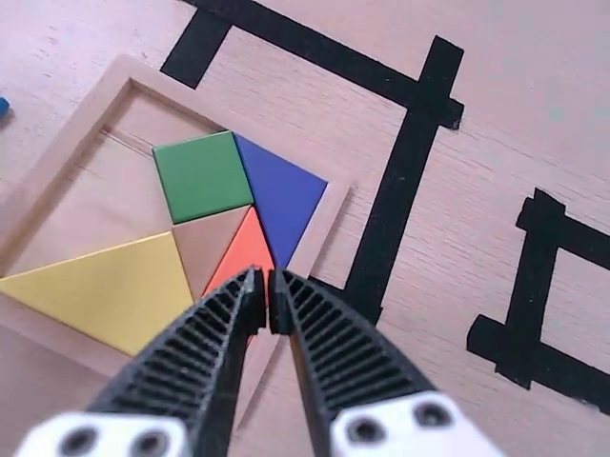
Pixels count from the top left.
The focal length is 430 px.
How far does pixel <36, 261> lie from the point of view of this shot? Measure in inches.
6.8 inches
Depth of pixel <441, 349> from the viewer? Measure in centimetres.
19.5 centimetres
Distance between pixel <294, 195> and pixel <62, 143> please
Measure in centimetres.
10.0 centimetres
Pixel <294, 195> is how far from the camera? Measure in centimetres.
19.5 centimetres
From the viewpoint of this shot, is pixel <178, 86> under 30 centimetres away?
Yep
